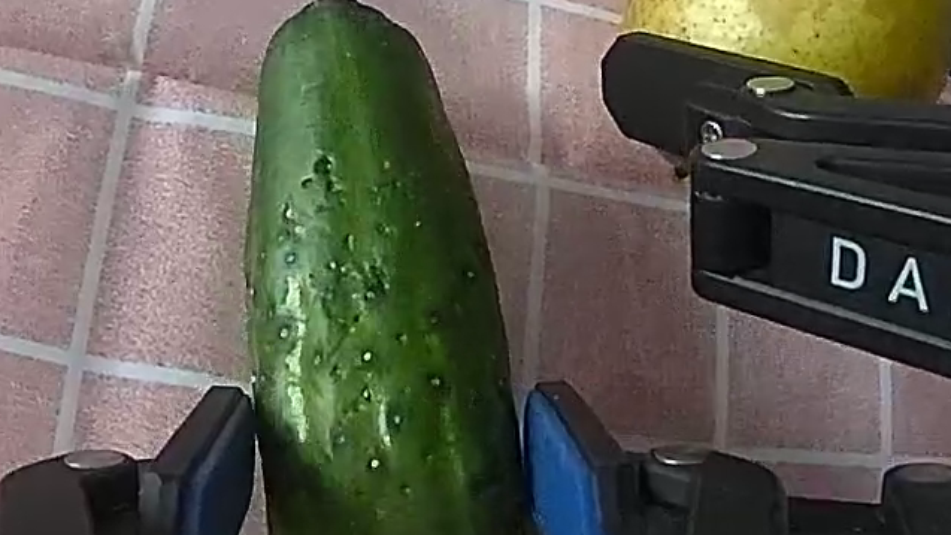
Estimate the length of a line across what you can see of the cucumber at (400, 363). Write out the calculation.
Real span ≈ 3.3 cm
Opposite edges: (250, 389), (508, 345)
Apparent span = √((508 - 250)² + (389 - 345)²) = 262 px
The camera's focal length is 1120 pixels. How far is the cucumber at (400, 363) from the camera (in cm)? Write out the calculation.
Distance from the camera = focal length · real span / apparent span = 1120 · 3.3 / 262 = 14.1 cm
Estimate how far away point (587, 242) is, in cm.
20.5
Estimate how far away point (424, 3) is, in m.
0.222
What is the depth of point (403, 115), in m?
0.156
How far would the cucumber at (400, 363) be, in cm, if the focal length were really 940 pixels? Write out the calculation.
Distance from the camera = focal length · real span / apparent span = 940 · 3.3 / 262 = 11.8 cm
